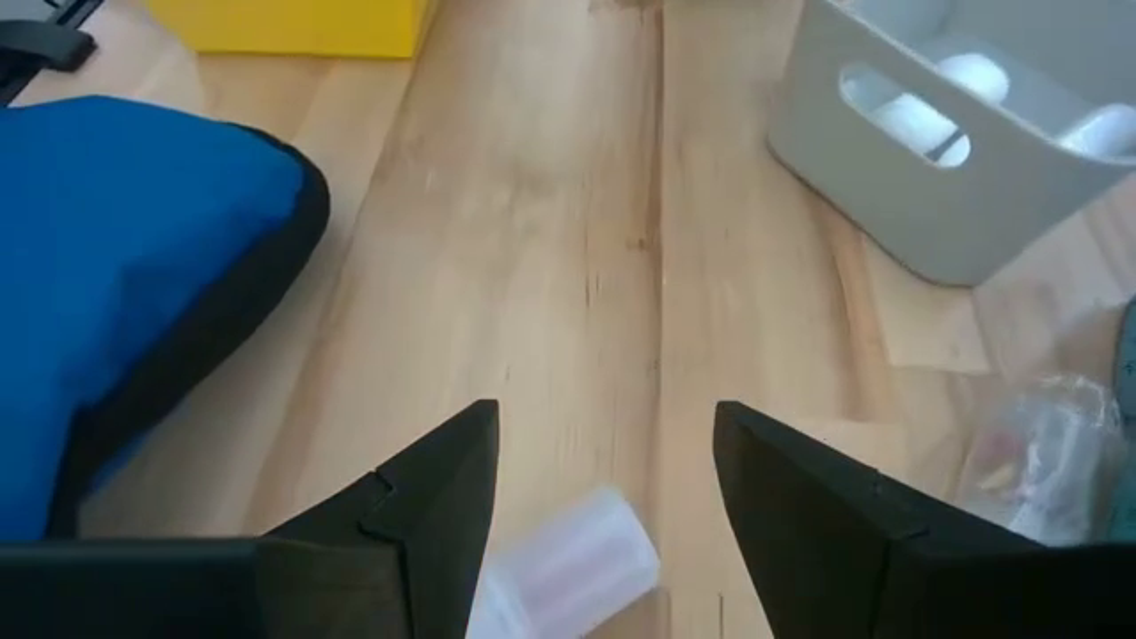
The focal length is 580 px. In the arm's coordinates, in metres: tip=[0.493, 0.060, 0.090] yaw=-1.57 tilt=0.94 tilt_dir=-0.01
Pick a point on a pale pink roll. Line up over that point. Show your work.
Pale pink roll: pixel (572, 560)
Spot straight below the gripper: (594, 517)
Gap right in the image ~ -0.006 m
Gap up in the image ~ -0.012 m
Image right, in the arm's axes = (cos(yaw), sin(yaw)) = (cos(-1.57), sin(-1.57)) = (0.001, -1.000)
Image up, in the arm's axes = (-sin(yaw), cos(yaw)) = (1.000, 0.001)
Move = gap right * image right + gap up * image up = -0.006 * (0.001, -1.000) + (-0.012) * (1.000, 0.001) = (-0.012, 0.006) m
New position = tip + move = (0.493, 0.060) + (-0.012, 0.006) = (0.481, 0.066) m
Length of the move = sqrt((-0.012)**2 + 0.006**2) = 0.013 m
Lined up already (within 0.02 m)? 0.013 < 0.02, so yes
